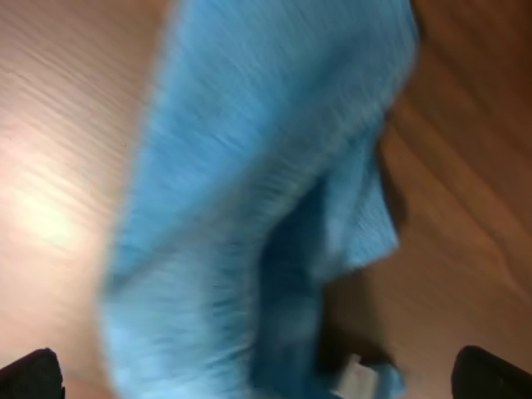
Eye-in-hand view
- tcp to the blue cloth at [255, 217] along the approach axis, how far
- Roughly 3.2 in ahead of the tips.
